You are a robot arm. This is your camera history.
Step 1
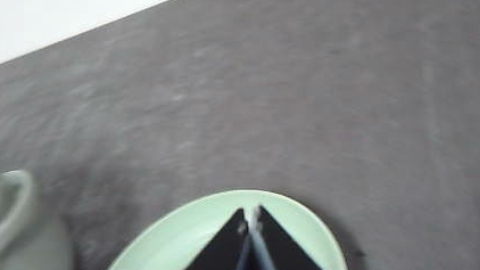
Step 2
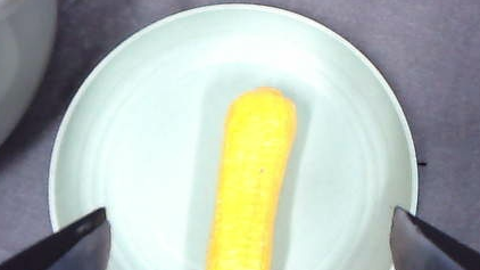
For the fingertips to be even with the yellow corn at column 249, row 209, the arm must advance 11.1 cm.
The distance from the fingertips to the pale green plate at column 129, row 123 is 19.2 cm.
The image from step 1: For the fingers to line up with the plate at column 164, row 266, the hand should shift 6.8 cm left.
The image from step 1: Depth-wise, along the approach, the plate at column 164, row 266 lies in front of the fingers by 22.3 cm.
